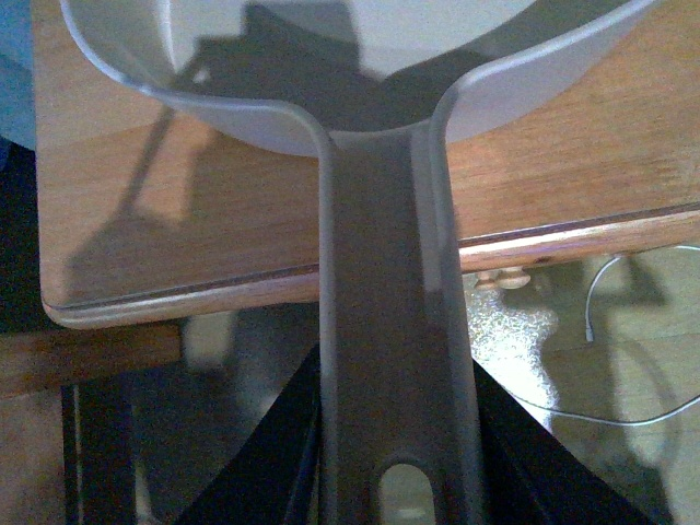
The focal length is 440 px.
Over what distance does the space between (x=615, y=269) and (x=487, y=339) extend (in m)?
0.209

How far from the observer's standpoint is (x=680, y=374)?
0.597 metres

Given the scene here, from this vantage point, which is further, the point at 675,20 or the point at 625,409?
the point at 625,409

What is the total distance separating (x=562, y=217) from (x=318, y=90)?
108 mm

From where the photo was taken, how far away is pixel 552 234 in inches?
6.08

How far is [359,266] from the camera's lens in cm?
9.9

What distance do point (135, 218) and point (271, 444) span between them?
0.148 metres

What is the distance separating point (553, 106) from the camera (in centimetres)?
15.8

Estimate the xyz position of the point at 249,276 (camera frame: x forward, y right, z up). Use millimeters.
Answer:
(171, -39, -3)

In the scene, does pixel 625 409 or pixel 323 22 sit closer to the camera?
pixel 323 22

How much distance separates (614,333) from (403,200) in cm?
63.9

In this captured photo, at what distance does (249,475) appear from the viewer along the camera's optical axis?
62 millimetres

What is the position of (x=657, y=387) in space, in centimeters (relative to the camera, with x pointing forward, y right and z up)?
(60.0, 42.9, -16.6)

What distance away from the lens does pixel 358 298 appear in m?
0.095

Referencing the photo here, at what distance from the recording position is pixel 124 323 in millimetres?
191

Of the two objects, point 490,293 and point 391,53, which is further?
point 490,293

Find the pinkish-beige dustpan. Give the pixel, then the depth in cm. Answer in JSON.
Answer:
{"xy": [219, 111], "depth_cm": 11.1}

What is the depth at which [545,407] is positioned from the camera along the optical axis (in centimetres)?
62.3
